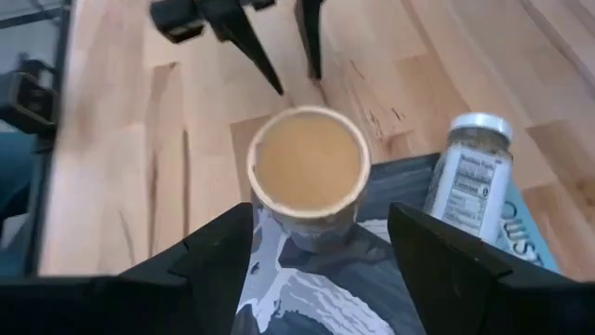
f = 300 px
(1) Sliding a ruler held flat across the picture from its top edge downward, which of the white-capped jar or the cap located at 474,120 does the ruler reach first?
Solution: The cap.
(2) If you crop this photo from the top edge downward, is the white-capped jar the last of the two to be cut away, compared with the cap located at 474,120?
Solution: Yes.
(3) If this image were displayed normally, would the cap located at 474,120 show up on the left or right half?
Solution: Right.
